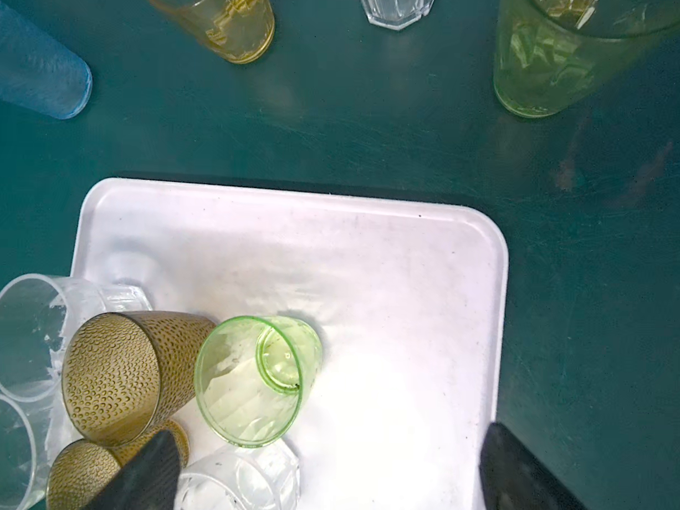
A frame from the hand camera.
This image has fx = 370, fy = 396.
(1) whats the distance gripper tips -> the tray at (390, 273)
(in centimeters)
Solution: 20.2
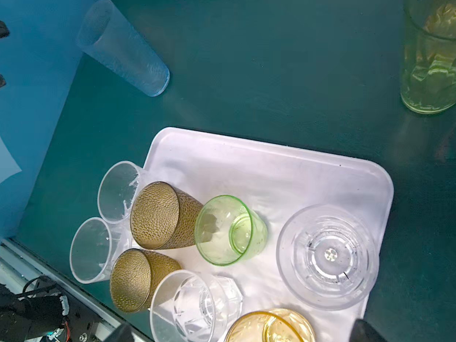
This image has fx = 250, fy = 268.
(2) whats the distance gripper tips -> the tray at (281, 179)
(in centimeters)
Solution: 26.2
